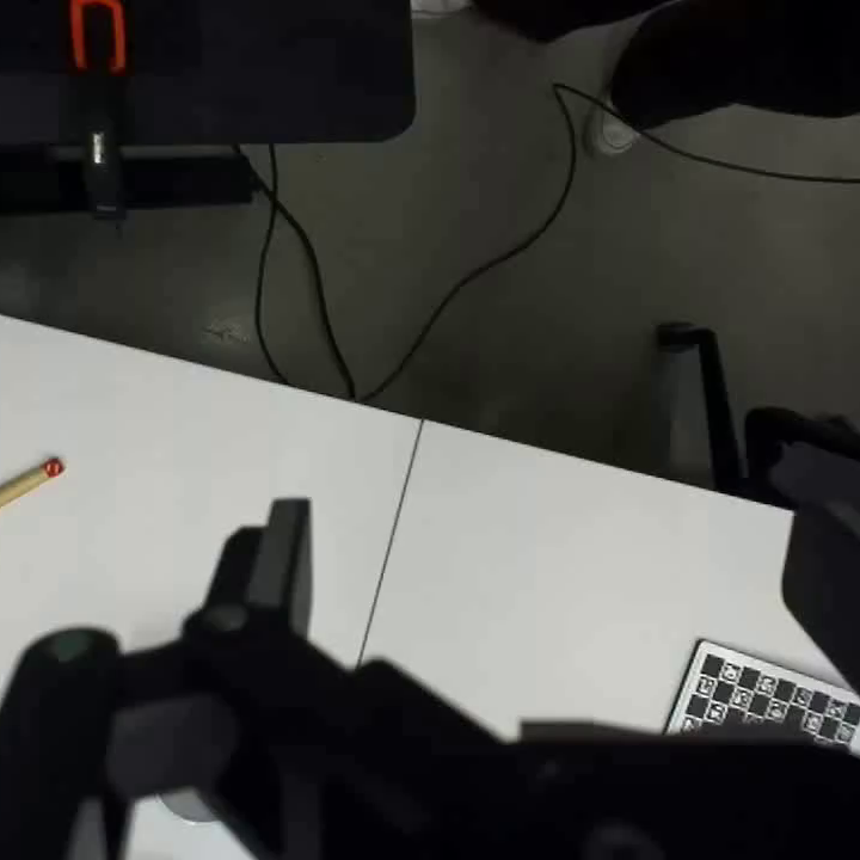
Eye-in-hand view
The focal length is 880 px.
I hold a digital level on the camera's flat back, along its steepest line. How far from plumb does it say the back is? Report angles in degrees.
About 71°.
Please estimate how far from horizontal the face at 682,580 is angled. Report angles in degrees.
About 0°.
